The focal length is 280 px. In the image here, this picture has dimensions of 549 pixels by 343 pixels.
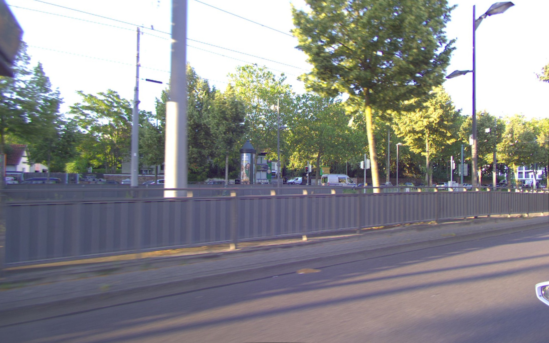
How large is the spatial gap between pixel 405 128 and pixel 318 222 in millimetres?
24859

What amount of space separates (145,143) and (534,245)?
24.7 metres

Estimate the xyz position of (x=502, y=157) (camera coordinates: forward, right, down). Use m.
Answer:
(37.31, 29.90, -2.06)

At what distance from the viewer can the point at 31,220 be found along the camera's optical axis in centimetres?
336

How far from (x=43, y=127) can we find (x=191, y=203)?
12.1m

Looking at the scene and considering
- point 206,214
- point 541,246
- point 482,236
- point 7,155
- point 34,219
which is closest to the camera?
point 34,219

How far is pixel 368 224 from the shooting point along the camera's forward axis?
20.5 feet

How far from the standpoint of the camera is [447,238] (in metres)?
6.49

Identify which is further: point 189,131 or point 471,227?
point 189,131

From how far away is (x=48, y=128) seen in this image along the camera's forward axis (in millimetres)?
12479

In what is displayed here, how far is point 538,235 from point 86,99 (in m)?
47.0

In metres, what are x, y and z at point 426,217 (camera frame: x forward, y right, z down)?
(7.24, 3.85, 1.08)

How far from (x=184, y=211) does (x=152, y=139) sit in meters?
22.3

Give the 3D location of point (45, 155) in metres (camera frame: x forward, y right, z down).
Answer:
(22.79, -18.71, -1.43)

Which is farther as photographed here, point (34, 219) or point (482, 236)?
point (482, 236)

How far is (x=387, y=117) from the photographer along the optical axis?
852 centimetres

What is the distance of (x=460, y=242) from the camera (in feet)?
21.1

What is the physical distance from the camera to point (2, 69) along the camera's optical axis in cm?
426

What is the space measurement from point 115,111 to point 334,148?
29.4 m

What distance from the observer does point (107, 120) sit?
3894cm

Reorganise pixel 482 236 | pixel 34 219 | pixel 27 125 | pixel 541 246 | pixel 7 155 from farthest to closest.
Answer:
pixel 7 155 → pixel 27 125 → pixel 482 236 → pixel 541 246 → pixel 34 219

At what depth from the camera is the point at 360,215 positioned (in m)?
6.14
